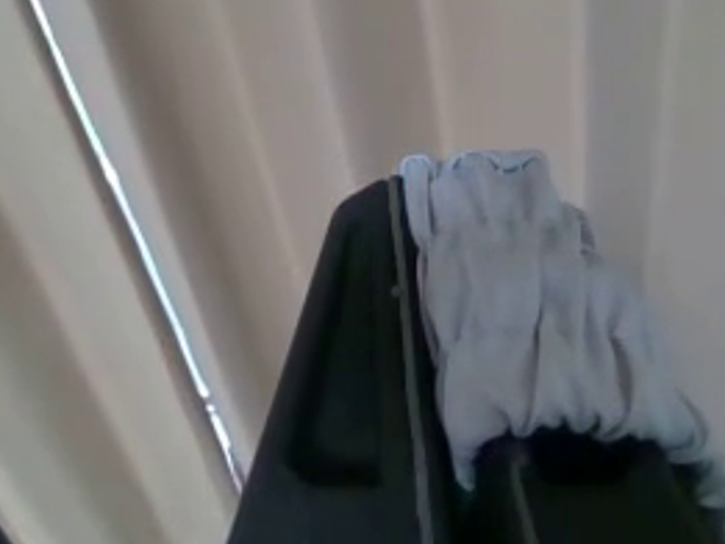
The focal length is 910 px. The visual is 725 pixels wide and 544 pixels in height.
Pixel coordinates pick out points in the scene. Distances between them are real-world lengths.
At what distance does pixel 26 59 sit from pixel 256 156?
21.7 centimetres

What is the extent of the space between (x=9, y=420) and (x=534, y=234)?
3.097 feet

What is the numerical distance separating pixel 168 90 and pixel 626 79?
38.2 centimetres

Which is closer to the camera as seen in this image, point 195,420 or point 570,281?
point 570,281

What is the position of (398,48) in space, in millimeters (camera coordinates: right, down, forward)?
(29, -183, 742)

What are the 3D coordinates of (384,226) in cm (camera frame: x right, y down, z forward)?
(0.3, -0.6, 11.2)

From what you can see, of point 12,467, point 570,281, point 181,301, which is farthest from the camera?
point 12,467

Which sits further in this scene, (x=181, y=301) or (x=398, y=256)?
(x=181, y=301)

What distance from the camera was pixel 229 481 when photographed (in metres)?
1.04

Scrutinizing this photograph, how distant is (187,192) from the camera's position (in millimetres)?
775

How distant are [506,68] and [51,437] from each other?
632 mm

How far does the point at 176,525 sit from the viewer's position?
120.1 cm

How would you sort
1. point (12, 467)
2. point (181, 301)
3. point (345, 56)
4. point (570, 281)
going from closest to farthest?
point (570, 281)
point (345, 56)
point (181, 301)
point (12, 467)

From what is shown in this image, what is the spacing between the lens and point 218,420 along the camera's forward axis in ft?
3.17

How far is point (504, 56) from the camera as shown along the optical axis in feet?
2.45

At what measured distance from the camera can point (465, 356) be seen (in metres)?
0.10

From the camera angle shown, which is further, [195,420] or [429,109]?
[195,420]

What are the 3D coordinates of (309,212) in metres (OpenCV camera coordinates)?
(-0.048, -0.055, 0.822)

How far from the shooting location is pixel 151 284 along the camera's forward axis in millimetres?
823

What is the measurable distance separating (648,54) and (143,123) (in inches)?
16.82

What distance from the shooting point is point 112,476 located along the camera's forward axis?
1.10m

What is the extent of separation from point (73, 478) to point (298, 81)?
0.60 meters

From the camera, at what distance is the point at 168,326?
2.820 feet
